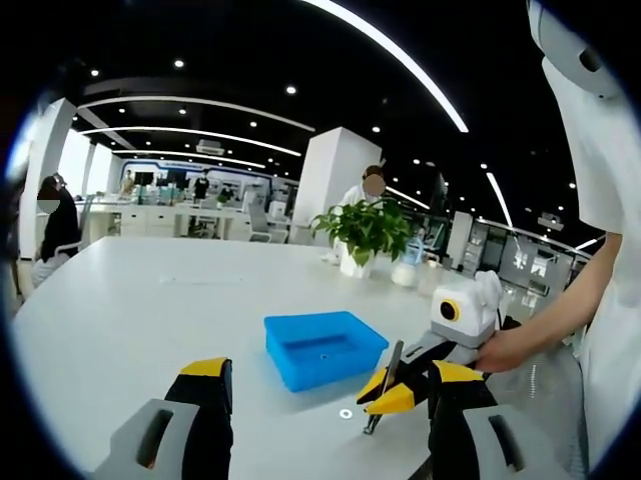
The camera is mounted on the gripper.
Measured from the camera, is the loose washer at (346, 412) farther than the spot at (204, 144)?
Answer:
no
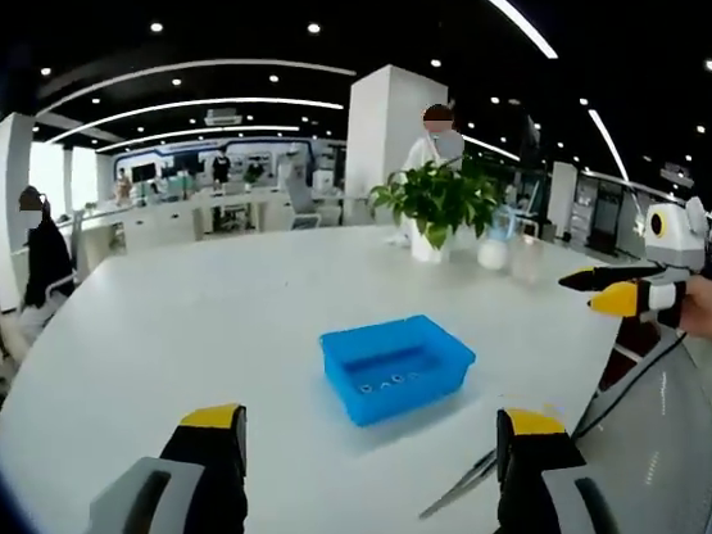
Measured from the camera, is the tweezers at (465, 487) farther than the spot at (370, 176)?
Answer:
no
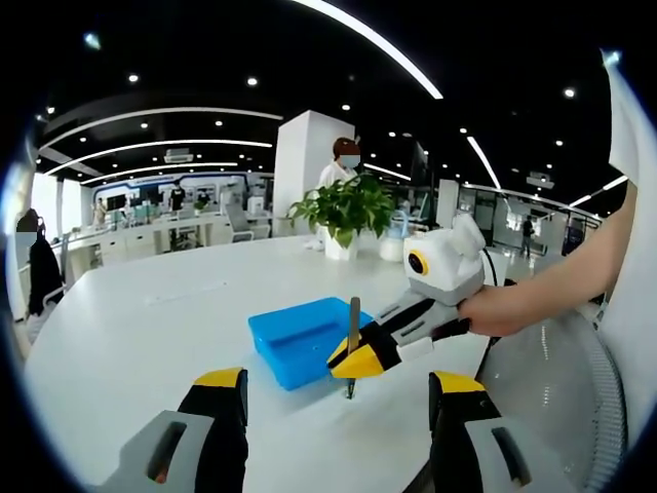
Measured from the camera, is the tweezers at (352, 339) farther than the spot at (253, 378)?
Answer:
no
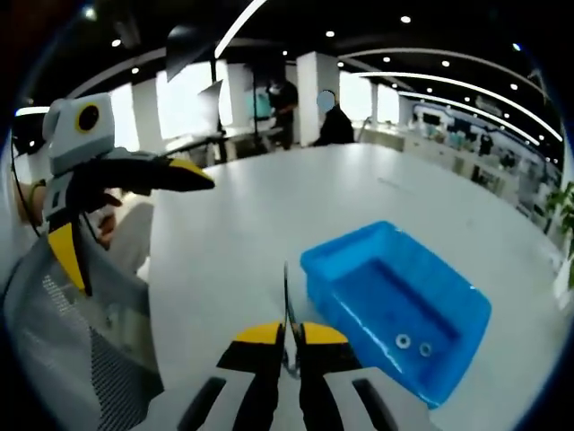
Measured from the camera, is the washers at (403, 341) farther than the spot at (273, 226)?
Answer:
no
